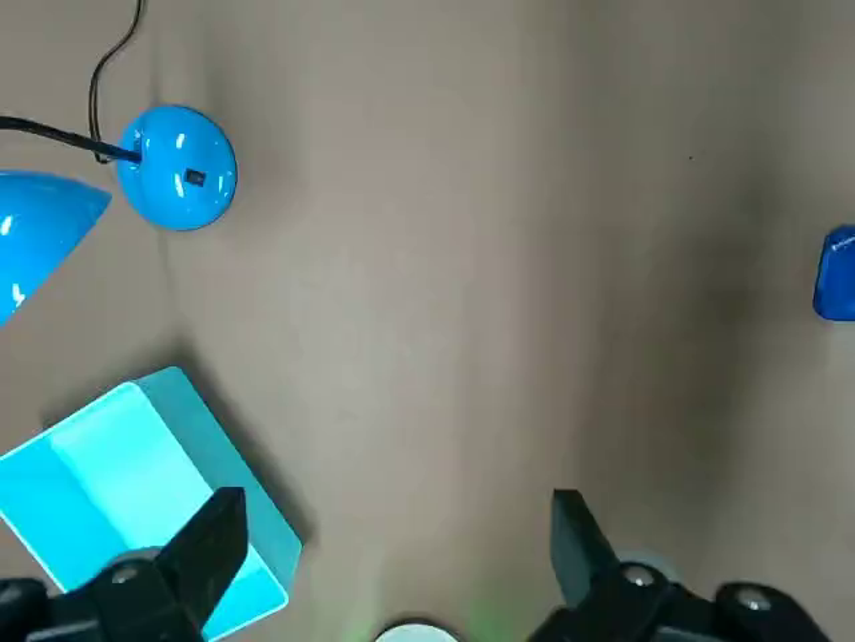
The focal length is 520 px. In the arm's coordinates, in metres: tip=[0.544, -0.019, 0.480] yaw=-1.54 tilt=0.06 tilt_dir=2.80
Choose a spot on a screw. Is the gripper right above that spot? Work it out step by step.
Screw: pixel (750, 595)
Where the gripper would land: (438, 297)
Error right in the image: about 0.066 m
Error up in the image: about 0.015 m (measured in the arm's xy plane; from this camera angle, the point appears below the landing spot)
Image right, in the arm's axes = (cos(yaw), sin(yaw)) = (cos(-1.54), sin(-1.54)) = (0.031, -1.000)
Image up, in the arm's axes = (-sin(yaw), cos(yaw)) = (1.000, 0.031)
Move = error right * image right + error up * image up = 0.066 * (0.031, -1.000) + 0.015 * (1.000, 0.031) = (0.017, -0.066) m
Target = tip + move = (0.544, -0.019) + (0.017, -0.066) = (0.561, -0.085) m
Length of the move = sqrt(0.017^2 + (-0.066)^2) = 0.068 m
Lined up (within 0.02 m)? 0.068 >= 0.02, so no
